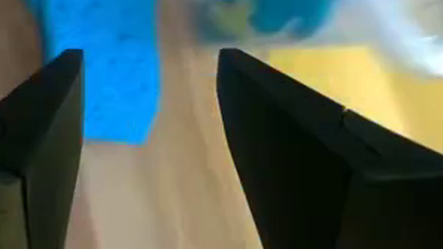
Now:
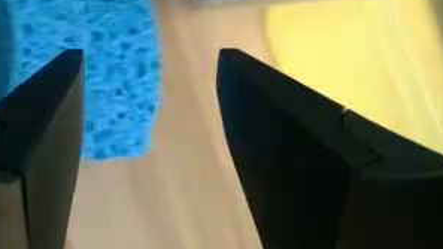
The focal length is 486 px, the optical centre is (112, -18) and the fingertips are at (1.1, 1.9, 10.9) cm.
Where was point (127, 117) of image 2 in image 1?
[133, 115]
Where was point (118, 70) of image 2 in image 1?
[128, 84]
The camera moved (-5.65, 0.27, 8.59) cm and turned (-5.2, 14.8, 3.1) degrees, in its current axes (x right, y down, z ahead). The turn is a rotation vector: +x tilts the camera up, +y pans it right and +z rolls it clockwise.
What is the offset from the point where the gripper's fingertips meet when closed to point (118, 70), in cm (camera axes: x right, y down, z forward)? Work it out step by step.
Match in image 1: (128, 84)
Lens distortion: small
With the camera's turn undone = (128, 84) rotated by (5.2, -14.8, -3.1) degrees = (6, 43)
Disparity in x = 6 - 118 = -112 px
Pixels from centre = 6 - 112 = -106 px
Depth = (focal length * move right - pixels from centre * move ahead) / disparity = (486 * (-5.65) - (-106) * 8.59) / (-112) = (-2745.9 - (-910.54)) / (-112) = -1835.36 / (-112) = 16.4 cm
Right of the camera = (x - centre x) * depth / focal length = (118 - 112) * 16.4 / 486 = 0.2 cm
Down from the camera = (y - centre y) * depth / focal length = (70 - (-18)) * 16.4 / 486 = 3.0 cm
Offset = (right, down, depth) - fingertips = (0.2, 3.0, 16.4) - (1.1, 1.9, 10.9) = (-0.9, 1.1, 5.5) cm
Is that point where the fingertips would close? no
